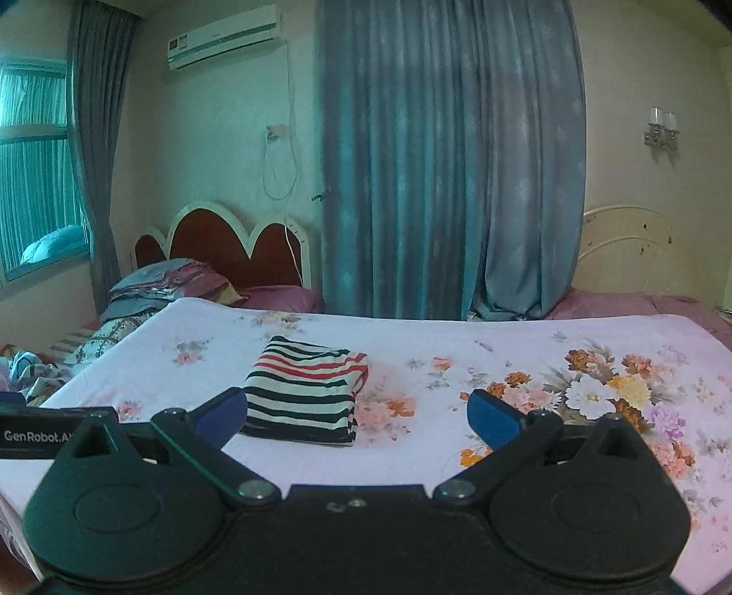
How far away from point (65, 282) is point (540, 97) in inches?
120.49

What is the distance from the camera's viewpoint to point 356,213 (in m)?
1.813

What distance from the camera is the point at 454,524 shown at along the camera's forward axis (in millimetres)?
48

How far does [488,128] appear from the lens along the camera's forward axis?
1.537 metres

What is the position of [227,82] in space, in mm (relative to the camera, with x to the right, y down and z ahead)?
(-843, -1484, 1722)

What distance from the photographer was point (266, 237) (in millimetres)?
1971

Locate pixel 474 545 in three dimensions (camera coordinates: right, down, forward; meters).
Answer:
(0.019, 0.037, 0.043)

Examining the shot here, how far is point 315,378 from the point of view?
0.606 m

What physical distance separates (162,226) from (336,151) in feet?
4.457

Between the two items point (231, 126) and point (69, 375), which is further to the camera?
point (231, 126)

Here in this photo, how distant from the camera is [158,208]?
6.766 feet

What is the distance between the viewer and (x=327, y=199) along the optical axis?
1.815 m

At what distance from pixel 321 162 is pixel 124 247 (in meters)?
1.594

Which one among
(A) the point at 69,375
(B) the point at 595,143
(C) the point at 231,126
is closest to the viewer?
(A) the point at 69,375

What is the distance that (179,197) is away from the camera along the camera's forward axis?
201.9cm

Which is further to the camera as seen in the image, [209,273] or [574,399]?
[209,273]

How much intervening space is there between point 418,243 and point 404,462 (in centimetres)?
152.7
